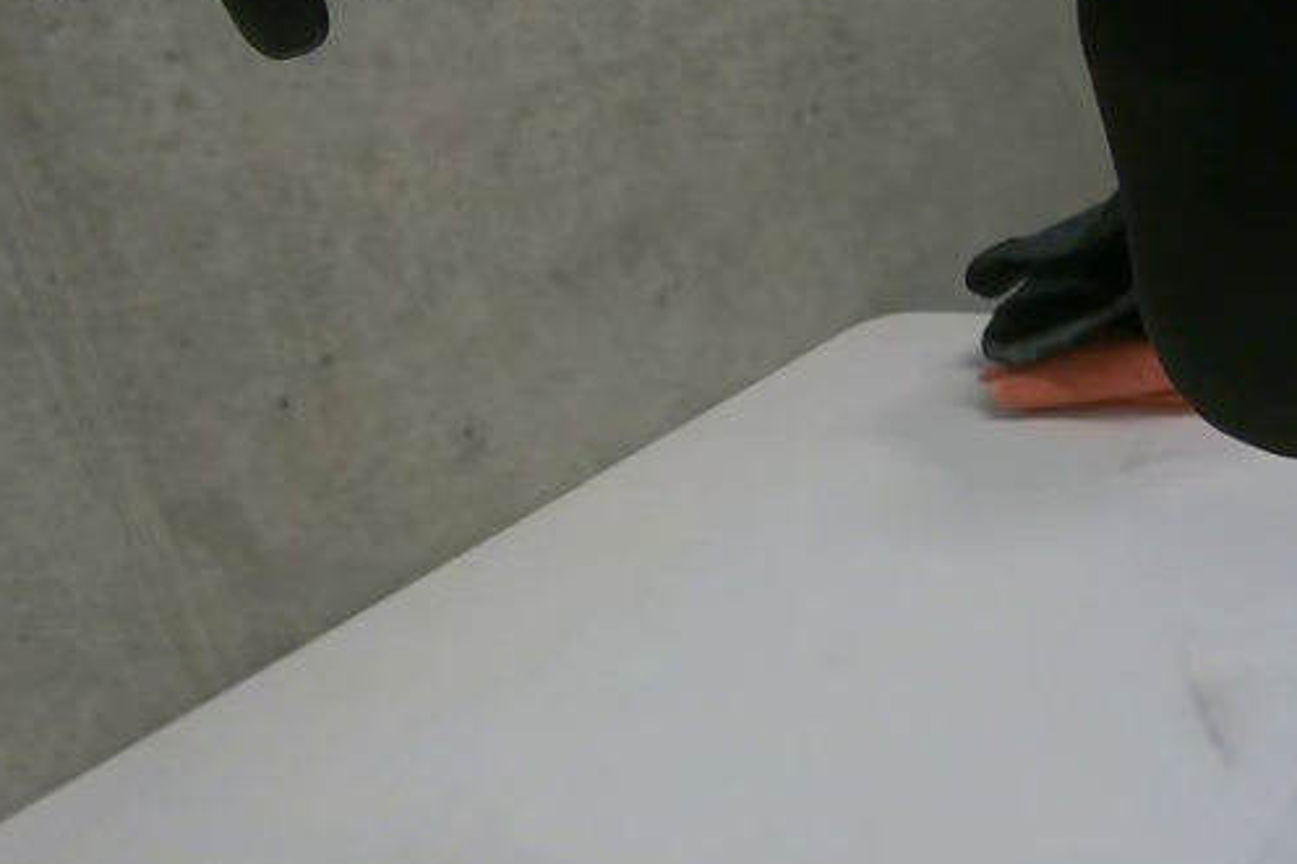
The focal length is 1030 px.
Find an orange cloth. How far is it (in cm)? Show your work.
Pixel: (1097, 385)
Endpoints: (1086, 346), (1087, 409)
Size in pixels = √((1087 − 1086)² + (409 − 346)²) = 63 px
Physical size ≈ 4.0 cm
Depth = focal length × physical size / size in pixels = 1030 × 4.0 / 63 = 65.4 cm
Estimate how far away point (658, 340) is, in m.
0.854
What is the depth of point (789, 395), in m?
0.854
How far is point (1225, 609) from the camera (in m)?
0.430
